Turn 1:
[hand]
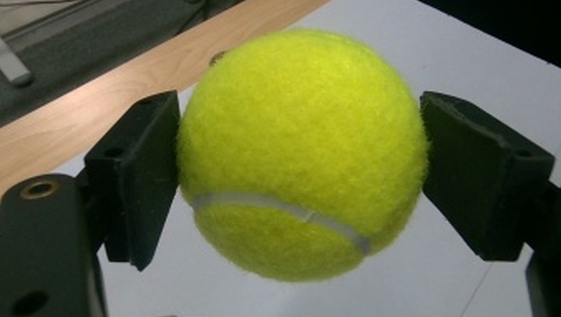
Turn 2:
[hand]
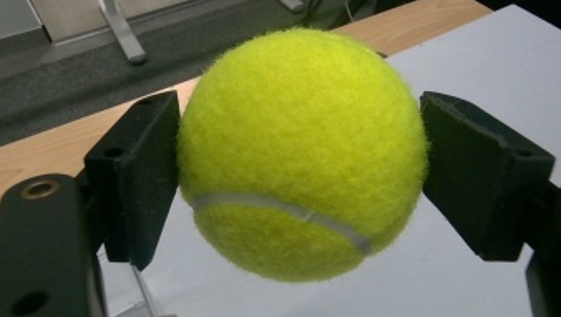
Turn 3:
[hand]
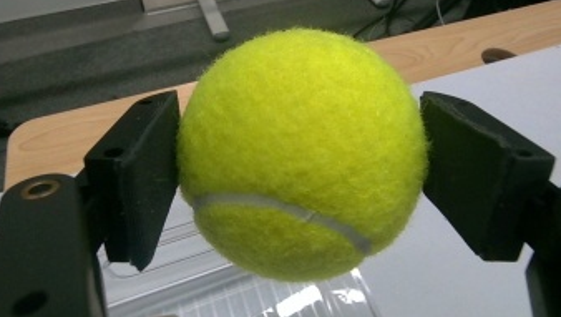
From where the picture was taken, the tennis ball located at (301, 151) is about 2.6 in away.
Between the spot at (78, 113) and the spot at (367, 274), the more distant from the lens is the spot at (78, 113).
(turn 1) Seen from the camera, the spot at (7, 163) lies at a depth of 12.6 in.
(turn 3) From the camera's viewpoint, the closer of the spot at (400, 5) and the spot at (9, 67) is the spot at (9, 67).
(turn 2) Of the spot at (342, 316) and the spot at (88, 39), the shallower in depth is the spot at (342, 316).
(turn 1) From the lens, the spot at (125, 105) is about 14.6 in away.
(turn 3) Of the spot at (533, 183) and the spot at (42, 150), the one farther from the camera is the spot at (42, 150).
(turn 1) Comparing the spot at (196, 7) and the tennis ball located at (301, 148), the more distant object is the spot at (196, 7).
